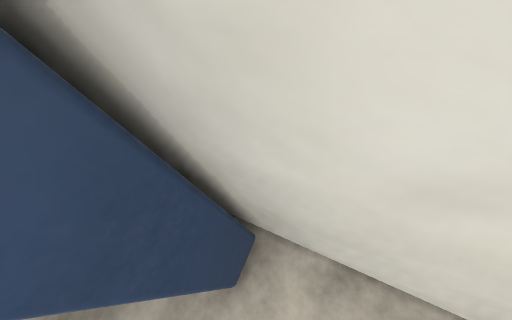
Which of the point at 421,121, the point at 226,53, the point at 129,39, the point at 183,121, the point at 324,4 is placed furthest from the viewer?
the point at 183,121

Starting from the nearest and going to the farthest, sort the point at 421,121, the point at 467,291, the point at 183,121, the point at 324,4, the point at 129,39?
the point at 324,4 < the point at 421,121 < the point at 129,39 < the point at 183,121 < the point at 467,291

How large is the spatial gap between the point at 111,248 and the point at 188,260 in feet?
0.916

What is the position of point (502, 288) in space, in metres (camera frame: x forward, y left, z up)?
(0.371, -0.453, -0.236)

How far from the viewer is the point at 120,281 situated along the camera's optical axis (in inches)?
15.55

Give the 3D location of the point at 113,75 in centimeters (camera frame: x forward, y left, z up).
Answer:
(30.7, 21.7, 12.9)

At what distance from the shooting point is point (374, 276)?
936 mm

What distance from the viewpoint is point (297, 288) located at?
103.5cm

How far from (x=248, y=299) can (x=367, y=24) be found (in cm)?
124.5

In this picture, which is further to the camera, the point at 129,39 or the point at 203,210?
the point at 203,210

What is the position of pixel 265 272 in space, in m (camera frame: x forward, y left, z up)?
(1.101, -0.052, -0.614)

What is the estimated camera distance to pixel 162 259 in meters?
0.488

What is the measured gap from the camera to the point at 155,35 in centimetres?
19.4

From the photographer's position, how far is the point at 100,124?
290mm

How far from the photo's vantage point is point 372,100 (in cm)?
15.3

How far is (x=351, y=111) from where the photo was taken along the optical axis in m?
0.171

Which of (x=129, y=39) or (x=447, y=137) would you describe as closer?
(x=447, y=137)

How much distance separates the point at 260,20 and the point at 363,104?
0.325ft

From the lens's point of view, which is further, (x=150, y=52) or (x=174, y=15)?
(x=150, y=52)

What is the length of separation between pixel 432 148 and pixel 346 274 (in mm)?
1082

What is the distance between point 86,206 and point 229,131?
0.241 metres

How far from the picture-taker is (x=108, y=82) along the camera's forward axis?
33.8cm

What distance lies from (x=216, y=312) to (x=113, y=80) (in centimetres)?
118.3
